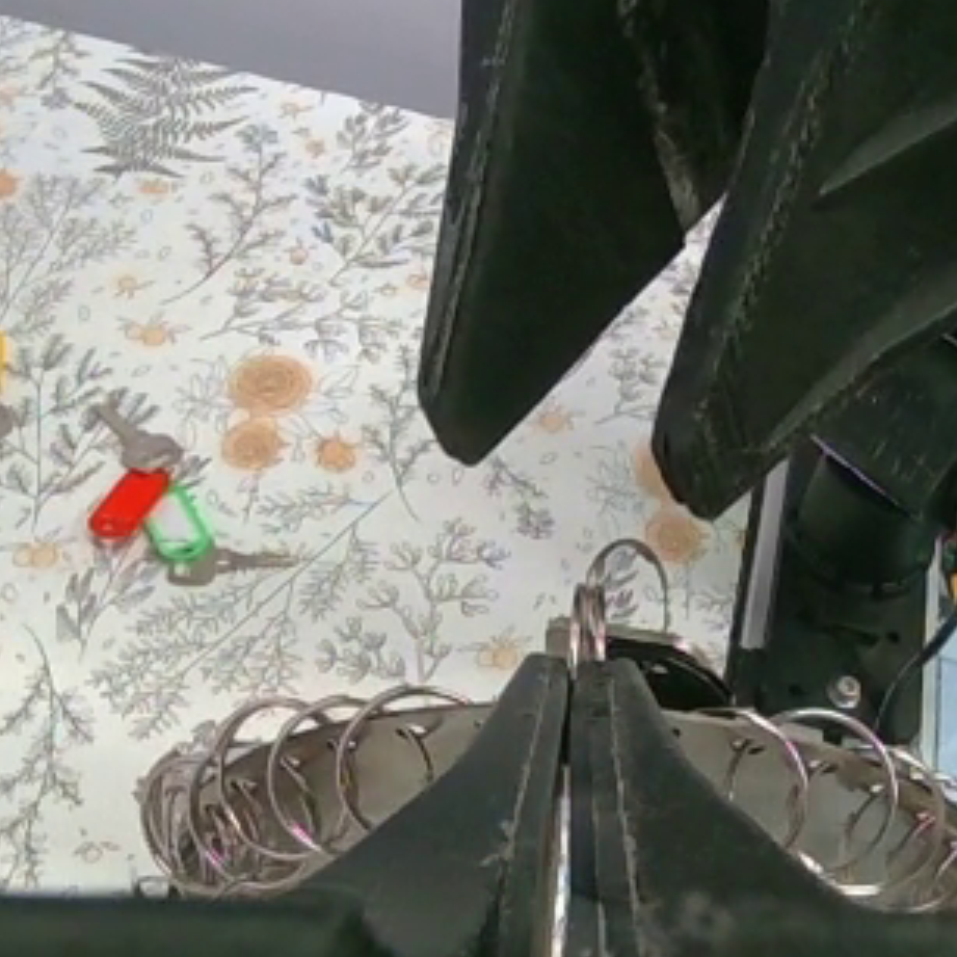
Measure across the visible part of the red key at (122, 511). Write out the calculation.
True size ≈ 3.9 cm
Opposite edges: (99, 539), (156, 472)
Size in pixels = √((156 − 99)² + (539 − 472)²) = 88 px
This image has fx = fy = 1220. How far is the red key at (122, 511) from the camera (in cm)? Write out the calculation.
Depth = focal length × true size / size in pixels = 1220 × 3.9 / 88 = 54.1 cm
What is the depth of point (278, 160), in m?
0.70
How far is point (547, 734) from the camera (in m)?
0.11
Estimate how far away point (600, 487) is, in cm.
58.3
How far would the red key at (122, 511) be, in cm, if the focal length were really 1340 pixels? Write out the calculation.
Depth = focal length × true size / size in pixels = 1340 × 3.9 / 88 = 59.4 cm
